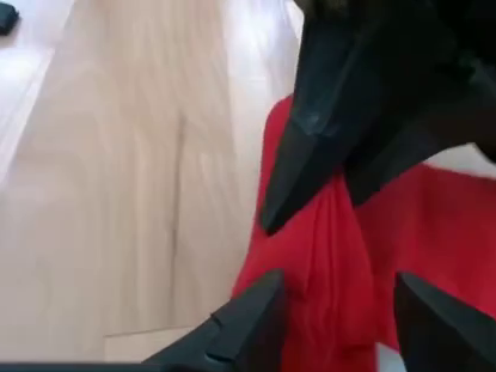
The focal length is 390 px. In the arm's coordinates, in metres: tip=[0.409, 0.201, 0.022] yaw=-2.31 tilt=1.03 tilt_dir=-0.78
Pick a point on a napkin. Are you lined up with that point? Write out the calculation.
Napkin: at (328, 293)
Where the gripper would land if lowered vertically: (339, 292)
Offset right in the picture ≈ -0.004 m
Offset up in the picture ≈ -0.001 m
Picture right, in the arm's axes = (cos(yaw), sin(yaw)) = (cos(-2.31), sin(-2.31)) = (-0.674, -0.739)
Picture up, in the arm's axes = (-sin(yaw), cos(yaw)) = (0.739, -0.674)
Move = offset right · picture right + offset up · picture up = -0.004 · (-0.674, -0.739) + (-0.001) · (0.739, -0.674) = (0.002, 0.004) m
Target = tip + move = (0.409, 0.201) + (0.002, 0.004) = (0.411, 0.205) m
Length of the move = √(0.002² + 0.004²) = 0.004 m
Lined up (within 0.02 m)? 0.004 < 0.02, so yes
